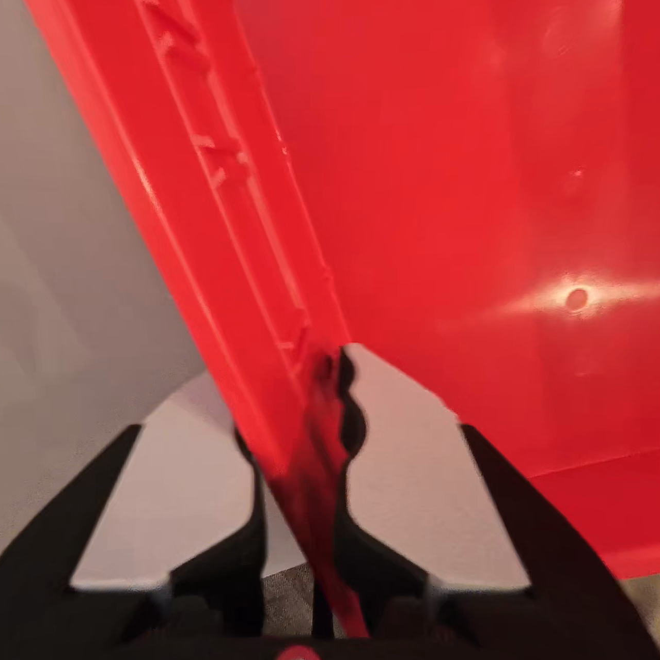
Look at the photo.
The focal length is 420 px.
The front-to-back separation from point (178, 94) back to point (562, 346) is 3.5 in.
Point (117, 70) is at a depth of 2.9 in.
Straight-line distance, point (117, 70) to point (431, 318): 5.2 in.
